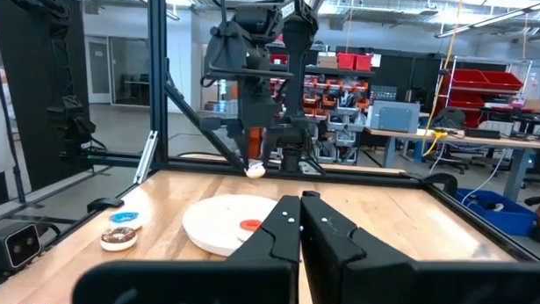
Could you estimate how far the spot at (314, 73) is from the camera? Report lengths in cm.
239.3 cm.
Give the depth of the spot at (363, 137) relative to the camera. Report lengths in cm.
275.6 cm.
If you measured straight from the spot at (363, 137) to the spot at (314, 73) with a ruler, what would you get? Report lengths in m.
0.832 m.
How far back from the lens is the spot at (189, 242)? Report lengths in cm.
44.4 cm.
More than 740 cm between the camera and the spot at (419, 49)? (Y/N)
N.
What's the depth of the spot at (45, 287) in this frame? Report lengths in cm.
33.4 cm.
